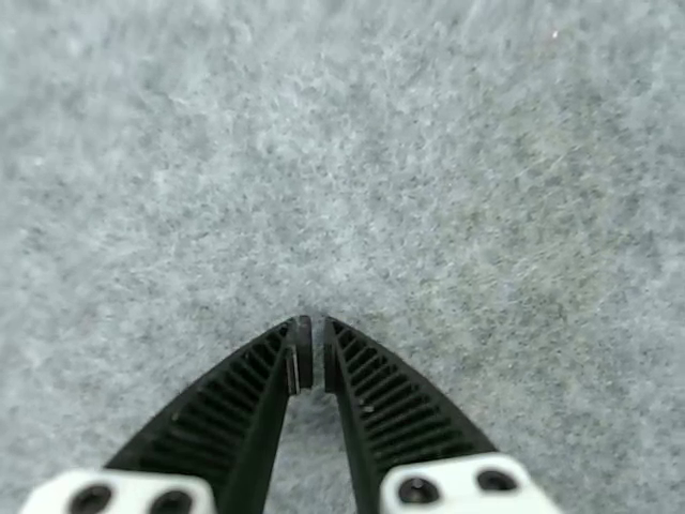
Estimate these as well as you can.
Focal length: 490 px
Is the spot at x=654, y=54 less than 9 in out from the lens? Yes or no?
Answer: Yes
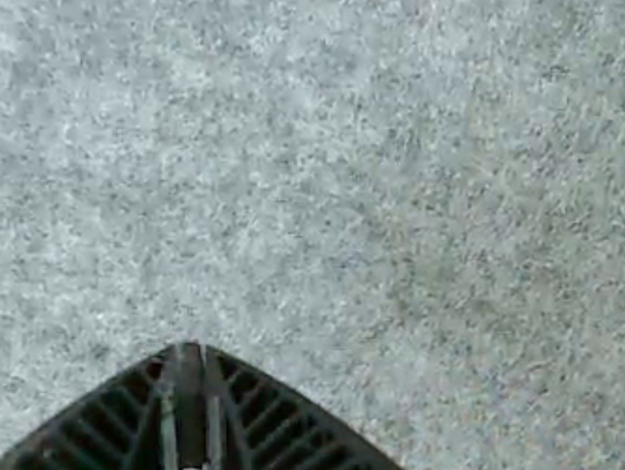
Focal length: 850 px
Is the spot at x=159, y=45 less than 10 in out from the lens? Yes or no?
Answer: Yes
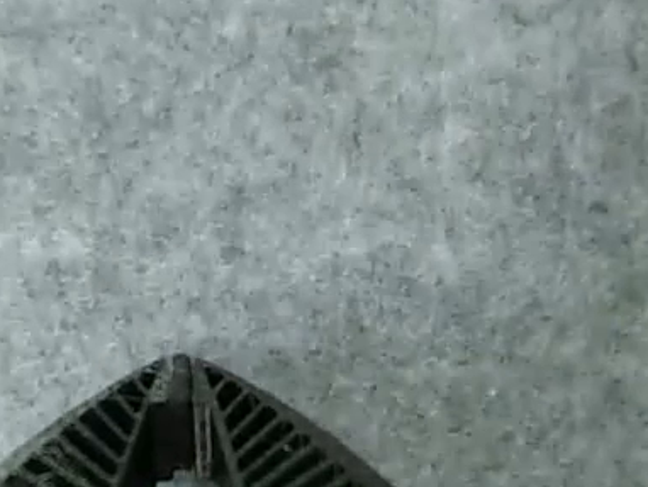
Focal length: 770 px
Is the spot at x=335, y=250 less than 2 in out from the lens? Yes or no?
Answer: No
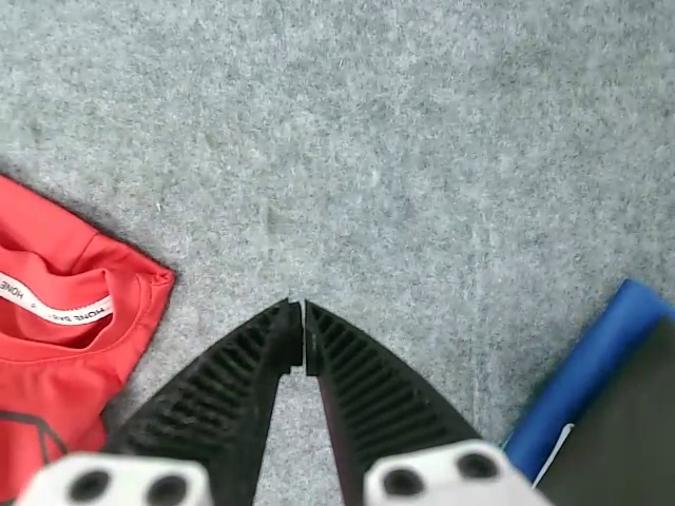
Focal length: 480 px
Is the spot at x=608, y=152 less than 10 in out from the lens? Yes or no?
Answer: Yes
